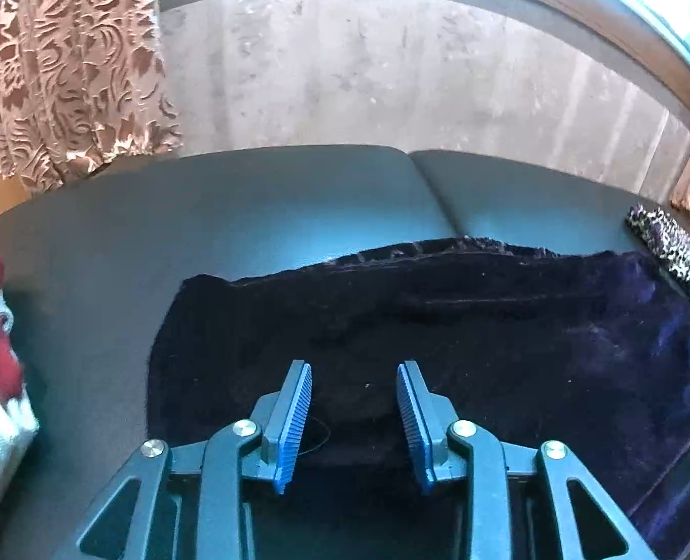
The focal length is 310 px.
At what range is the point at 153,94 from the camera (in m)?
0.331

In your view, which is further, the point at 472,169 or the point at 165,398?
the point at 472,169

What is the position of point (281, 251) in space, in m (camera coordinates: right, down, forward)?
(-0.046, -0.020, 0.221)

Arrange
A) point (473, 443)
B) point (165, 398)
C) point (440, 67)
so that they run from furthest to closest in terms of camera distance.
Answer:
point (440, 67) → point (165, 398) → point (473, 443)

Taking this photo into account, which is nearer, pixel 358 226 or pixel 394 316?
pixel 394 316

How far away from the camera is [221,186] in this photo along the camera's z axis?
276mm

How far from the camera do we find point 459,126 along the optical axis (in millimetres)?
555

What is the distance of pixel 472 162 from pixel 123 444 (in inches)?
18.04

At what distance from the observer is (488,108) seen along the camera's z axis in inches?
20.43

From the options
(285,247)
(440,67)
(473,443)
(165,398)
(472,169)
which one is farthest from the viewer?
(440,67)

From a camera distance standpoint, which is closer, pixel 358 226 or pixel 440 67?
pixel 358 226

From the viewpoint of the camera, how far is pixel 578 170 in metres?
0.610

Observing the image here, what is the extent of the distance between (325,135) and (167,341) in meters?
0.526

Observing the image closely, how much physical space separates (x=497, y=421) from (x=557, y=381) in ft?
0.161

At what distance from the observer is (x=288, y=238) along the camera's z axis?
232 millimetres

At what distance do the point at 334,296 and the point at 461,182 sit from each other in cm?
24.0

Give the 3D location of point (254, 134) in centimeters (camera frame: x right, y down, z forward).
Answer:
(-18.0, -28.8, 55.3)

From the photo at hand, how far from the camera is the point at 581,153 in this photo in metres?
0.574

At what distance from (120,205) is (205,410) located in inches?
9.39

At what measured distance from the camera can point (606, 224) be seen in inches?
13.12

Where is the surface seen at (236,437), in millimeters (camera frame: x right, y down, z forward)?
(-29, 42, 72)

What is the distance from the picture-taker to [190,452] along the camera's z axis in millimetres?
68

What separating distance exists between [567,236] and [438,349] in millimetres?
258
